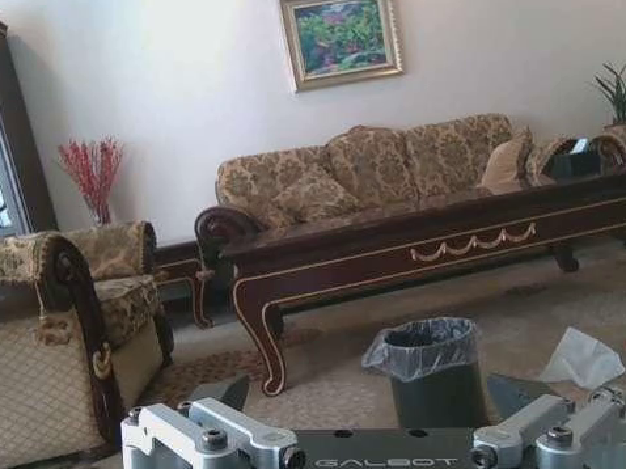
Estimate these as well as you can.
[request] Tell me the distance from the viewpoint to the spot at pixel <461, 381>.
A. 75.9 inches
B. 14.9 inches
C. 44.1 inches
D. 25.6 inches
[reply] C. 44.1 inches
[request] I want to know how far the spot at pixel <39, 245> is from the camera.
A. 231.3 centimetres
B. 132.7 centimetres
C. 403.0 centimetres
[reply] B. 132.7 centimetres
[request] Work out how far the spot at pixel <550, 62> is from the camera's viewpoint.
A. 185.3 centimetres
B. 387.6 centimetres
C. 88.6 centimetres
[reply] B. 387.6 centimetres
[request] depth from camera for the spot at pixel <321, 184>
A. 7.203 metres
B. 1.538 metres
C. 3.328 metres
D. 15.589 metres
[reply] C. 3.328 metres
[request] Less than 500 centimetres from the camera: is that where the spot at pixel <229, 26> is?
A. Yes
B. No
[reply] A. Yes
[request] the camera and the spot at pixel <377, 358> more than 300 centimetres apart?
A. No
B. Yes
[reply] A. No
